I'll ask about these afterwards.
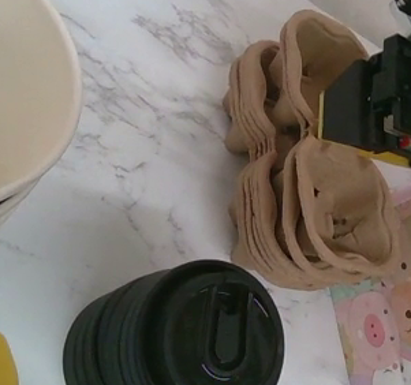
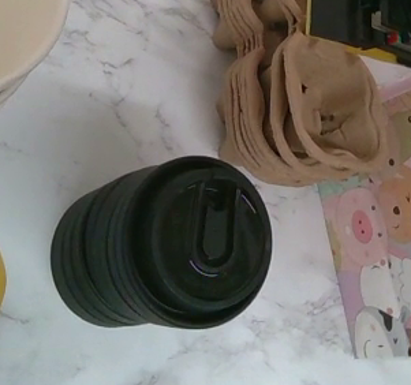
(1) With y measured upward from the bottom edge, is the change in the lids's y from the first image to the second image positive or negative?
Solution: positive
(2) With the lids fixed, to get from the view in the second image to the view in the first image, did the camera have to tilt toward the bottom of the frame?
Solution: no
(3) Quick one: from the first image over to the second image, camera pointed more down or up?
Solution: down
